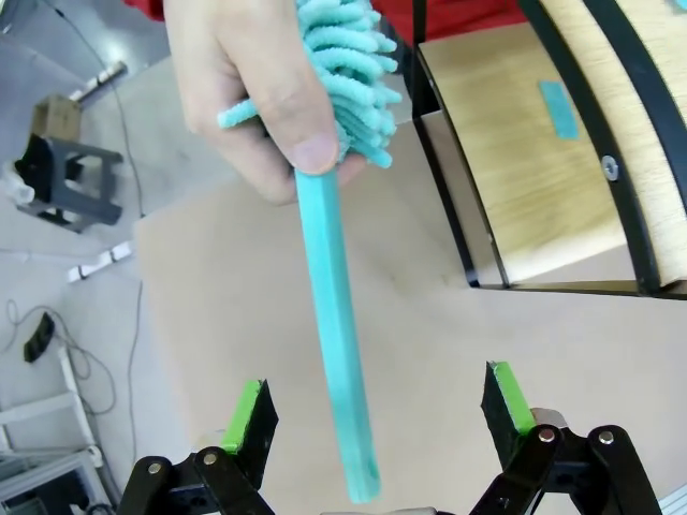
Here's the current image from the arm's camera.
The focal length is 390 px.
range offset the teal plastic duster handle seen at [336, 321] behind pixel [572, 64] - 2.0 inches
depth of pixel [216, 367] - 17.8 inches
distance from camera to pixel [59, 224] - 56.0 inches
